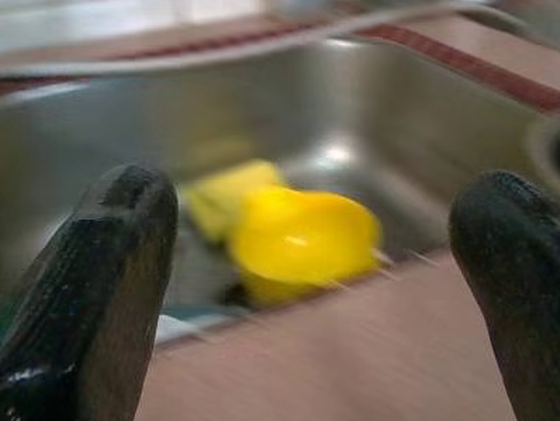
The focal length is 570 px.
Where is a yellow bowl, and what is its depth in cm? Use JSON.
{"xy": [300, 242], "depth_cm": 45.4}
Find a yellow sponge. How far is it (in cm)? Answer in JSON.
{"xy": [215, 196], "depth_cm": 53.4}
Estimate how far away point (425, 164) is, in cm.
51.9
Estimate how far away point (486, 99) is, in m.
0.435
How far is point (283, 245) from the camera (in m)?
0.450
